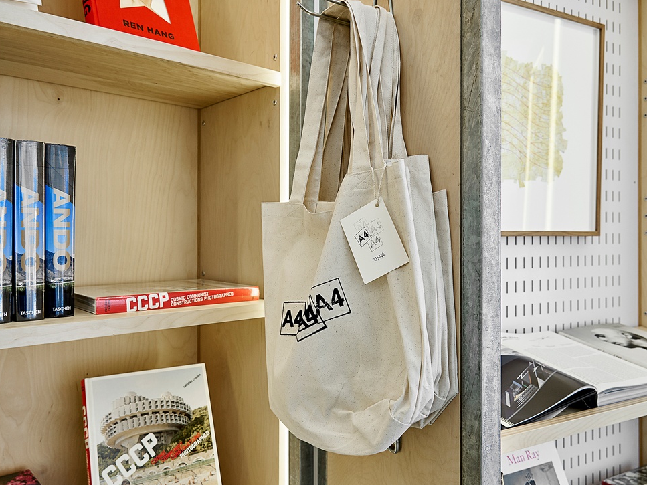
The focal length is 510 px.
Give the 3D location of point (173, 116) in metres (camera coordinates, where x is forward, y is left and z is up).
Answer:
(1.16, 0.35, 0.29)

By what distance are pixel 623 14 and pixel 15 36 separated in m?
1.46

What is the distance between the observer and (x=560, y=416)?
0.85 meters

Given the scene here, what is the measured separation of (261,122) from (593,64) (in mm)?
903

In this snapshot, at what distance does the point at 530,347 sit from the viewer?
1115mm

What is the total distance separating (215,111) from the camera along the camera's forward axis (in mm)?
1147

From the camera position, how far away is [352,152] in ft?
2.32

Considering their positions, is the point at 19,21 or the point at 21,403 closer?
the point at 19,21

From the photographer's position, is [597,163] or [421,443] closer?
[421,443]

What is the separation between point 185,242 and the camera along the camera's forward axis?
1.19 m

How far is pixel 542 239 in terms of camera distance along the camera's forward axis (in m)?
1.28

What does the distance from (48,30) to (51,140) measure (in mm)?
341

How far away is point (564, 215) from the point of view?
51.0 inches

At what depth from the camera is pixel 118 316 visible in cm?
80

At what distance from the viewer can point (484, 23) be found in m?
0.64

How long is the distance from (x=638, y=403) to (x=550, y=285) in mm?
398

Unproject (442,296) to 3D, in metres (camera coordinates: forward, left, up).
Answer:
(0.66, -0.15, -0.07)

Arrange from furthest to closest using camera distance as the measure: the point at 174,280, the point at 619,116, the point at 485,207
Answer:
the point at 619,116 → the point at 174,280 → the point at 485,207

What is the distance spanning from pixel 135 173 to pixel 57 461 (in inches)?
24.1

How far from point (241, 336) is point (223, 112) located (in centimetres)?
50

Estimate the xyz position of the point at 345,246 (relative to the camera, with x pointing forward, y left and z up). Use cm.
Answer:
(70, -3, -1)

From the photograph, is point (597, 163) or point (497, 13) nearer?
point (497, 13)

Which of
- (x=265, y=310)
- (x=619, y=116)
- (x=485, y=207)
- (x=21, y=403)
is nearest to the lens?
(x=485, y=207)
